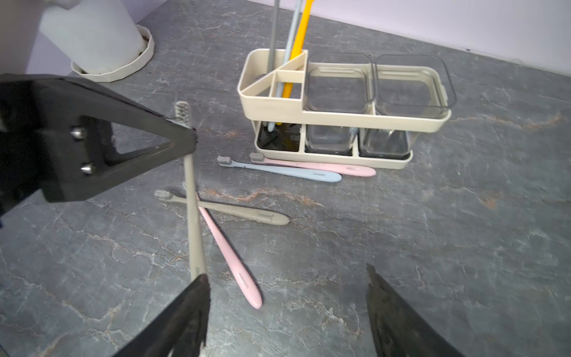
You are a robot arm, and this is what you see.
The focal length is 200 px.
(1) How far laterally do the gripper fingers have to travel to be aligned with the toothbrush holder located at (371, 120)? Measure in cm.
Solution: 9.1 right
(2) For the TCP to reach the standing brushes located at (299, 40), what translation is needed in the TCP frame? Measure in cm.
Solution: 1.1 right, 11.1 up, 18.8 forward
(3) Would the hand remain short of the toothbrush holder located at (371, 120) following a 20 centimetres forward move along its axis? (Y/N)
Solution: N
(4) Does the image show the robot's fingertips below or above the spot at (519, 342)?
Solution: above
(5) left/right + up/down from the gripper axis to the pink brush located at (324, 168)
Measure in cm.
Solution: 5.3 right, 3.6 down
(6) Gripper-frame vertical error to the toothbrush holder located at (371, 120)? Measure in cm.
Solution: 3.9 up
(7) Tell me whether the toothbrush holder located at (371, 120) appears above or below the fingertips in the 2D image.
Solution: above
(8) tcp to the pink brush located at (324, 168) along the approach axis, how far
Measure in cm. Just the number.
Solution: 20.3
